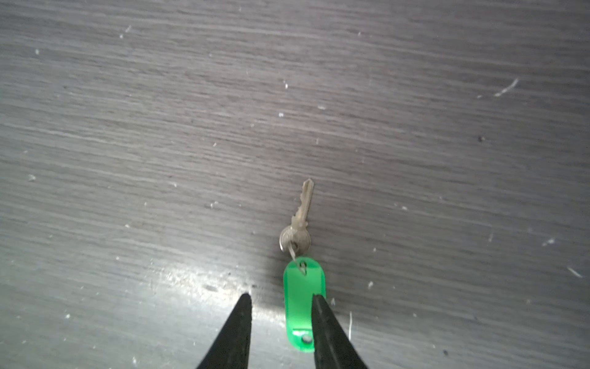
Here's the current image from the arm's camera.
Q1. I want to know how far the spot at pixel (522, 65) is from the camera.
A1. 99 millimetres

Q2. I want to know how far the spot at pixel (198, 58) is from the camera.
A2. 114 millimetres

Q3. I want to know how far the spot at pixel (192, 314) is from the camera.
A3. 121 millimetres

